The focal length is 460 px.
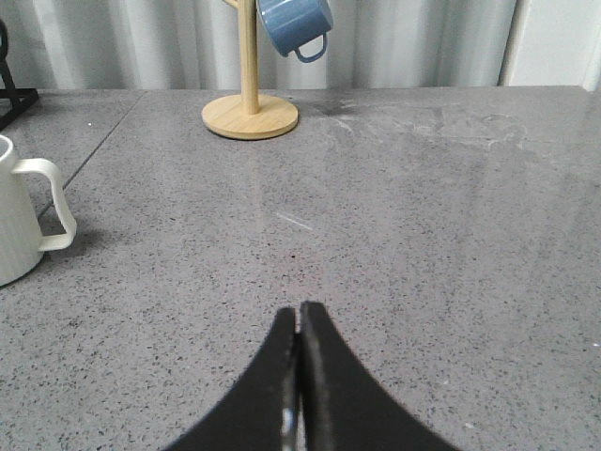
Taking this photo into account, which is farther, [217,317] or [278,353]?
[217,317]

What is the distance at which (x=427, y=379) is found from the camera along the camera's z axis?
0.926 feet

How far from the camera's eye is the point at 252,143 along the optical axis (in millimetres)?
561

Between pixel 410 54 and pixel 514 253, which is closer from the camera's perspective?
pixel 514 253

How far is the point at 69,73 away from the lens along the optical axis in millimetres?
729

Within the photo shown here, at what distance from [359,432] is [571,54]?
0.80m

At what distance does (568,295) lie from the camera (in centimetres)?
34.2

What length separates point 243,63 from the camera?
22.41 inches

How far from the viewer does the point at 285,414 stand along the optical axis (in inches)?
2.76

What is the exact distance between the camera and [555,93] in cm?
69.6

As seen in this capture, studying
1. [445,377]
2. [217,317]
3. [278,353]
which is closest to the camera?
[278,353]

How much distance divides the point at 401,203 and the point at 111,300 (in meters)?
0.27

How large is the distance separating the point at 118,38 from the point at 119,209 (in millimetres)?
404

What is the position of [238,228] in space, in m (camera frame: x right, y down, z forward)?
(-0.053, 0.012, 0.413)

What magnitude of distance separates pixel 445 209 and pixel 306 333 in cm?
37.1

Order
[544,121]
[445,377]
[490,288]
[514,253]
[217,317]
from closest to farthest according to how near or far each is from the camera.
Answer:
[445,377] < [217,317] < [490,288] < [514,253] < [544,121]

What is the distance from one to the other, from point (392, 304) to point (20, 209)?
0.28 meters

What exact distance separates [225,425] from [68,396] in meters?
0.25

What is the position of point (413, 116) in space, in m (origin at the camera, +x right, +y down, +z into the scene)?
(0.157, -0.132, 0.628)

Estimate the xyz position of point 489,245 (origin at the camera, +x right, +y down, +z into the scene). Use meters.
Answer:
(0.162, 0.026, 0.392)

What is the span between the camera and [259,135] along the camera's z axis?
1.853ft

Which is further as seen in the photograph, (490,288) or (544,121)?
(544,121)

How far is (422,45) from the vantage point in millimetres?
723
